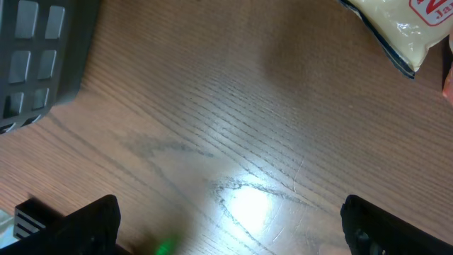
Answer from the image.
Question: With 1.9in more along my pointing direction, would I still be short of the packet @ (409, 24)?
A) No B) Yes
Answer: B

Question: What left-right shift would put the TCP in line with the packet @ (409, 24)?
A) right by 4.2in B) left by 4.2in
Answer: A

